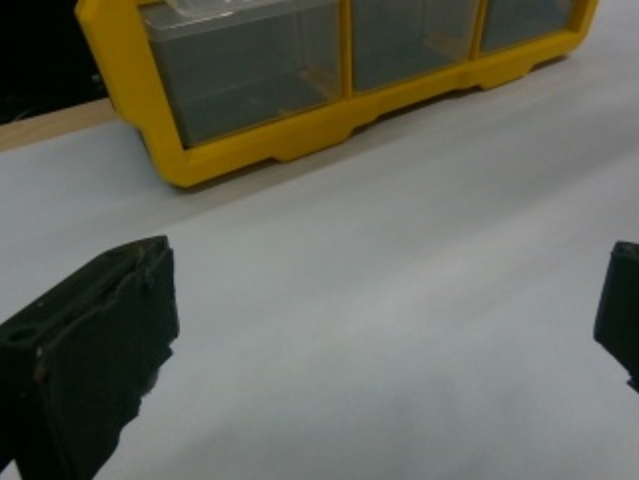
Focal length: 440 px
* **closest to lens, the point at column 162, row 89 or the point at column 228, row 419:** the point at column 228, row 419
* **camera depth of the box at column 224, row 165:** 10.8 inches
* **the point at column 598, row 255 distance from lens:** 8.7 inches
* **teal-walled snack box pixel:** not in the image
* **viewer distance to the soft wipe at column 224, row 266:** soft wipe not found
